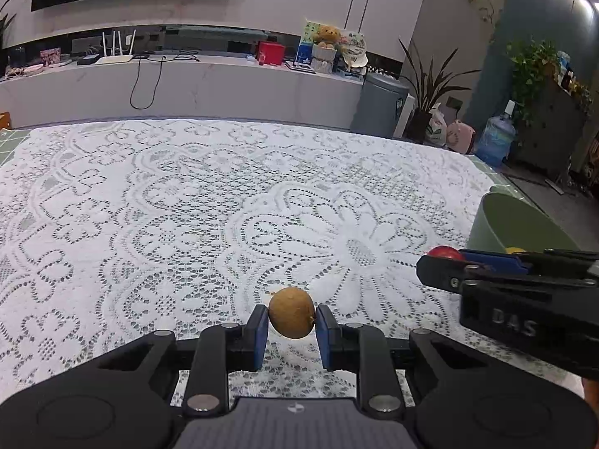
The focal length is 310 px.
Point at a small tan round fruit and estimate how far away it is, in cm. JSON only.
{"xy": [289, 307], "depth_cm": 15.0}
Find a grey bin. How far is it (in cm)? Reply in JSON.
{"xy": [381, 100], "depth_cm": 148.3}
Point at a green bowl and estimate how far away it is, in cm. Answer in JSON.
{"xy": [506, 221], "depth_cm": 31.2}
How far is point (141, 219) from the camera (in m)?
0.27
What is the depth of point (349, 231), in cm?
31.5
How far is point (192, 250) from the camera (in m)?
0.25
